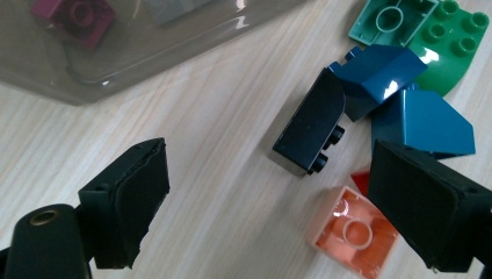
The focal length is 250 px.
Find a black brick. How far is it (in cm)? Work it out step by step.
Position in the image: (310, 124)
Edge pixels: (295, 162), (341, 88)
Size in the image = √((341 - 295)² + (162 - 88)²) = 87 px
Real size ≈ 4.2 cm
Depth = focal length × real size / size in the image = 250 × 4.2 / 87 = 12.1 cm
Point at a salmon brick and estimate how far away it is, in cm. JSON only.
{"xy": [351, 231], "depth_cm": 11.7}
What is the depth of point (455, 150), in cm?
11.2
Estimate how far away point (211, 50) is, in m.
0.162
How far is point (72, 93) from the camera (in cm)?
13.7
